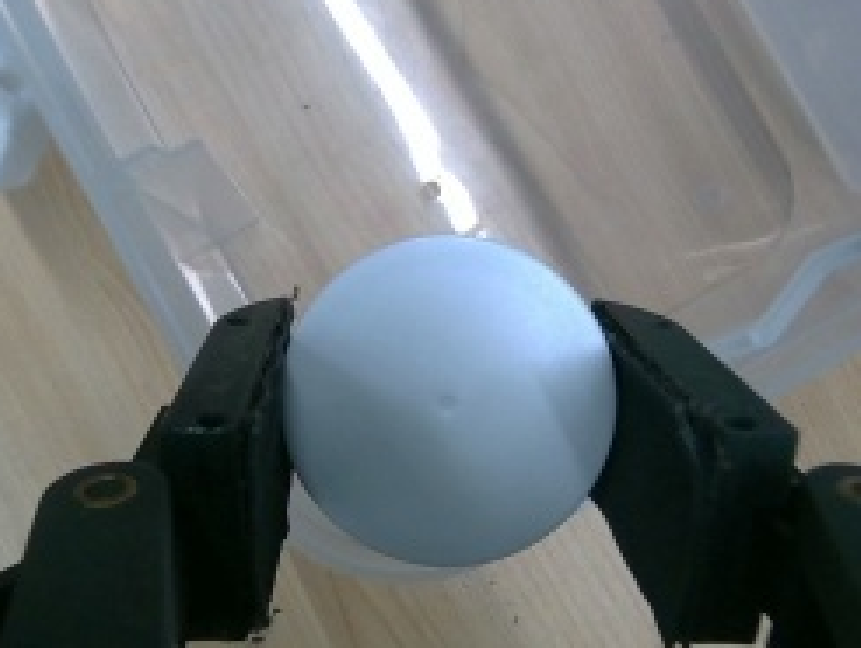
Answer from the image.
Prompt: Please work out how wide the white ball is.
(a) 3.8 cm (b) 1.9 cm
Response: a

